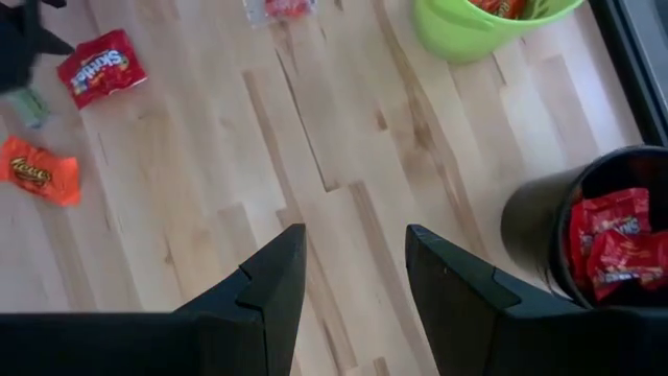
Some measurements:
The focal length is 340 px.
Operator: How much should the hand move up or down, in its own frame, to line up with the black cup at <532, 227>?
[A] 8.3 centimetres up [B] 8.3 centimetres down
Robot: B
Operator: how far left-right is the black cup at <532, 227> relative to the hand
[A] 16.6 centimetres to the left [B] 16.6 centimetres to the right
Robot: B
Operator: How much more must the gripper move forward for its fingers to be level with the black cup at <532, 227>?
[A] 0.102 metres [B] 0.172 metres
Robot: B
